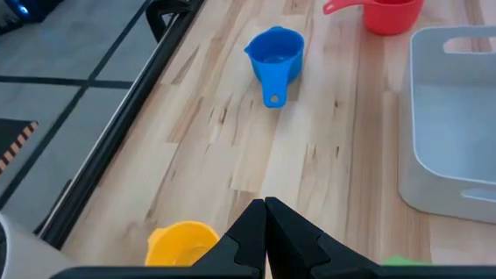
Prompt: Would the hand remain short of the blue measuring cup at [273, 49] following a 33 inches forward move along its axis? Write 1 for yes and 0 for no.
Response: 0

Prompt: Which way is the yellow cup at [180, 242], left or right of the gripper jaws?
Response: Left, judging by the image.

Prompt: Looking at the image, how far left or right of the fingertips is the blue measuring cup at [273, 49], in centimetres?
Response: 4.6 centimetres right or so.

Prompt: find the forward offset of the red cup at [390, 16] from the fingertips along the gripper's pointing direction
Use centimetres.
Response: 35.9 centimetres more.

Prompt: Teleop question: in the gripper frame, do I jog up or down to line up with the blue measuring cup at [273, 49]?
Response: It's up.

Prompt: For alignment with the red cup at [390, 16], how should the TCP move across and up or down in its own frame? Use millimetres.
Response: The in-plane displacement from the gripper axis to the red cup at [390, 16] amounts to 212 millimetres right and 114 millimetres up.

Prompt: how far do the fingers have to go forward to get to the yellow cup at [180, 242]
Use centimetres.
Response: Close to 14.5 centimetres.

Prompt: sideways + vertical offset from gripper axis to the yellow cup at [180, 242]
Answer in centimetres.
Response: The gripper should go 6.8 centimetres left and 12.0 centimetres down.

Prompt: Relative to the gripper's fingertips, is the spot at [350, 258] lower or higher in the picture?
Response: The spot at [350, 258] is lower in the picture.

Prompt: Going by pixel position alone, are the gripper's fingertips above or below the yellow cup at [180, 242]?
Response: In the photo, the gripper's fingertips are above the yellow cup at [180, 242].

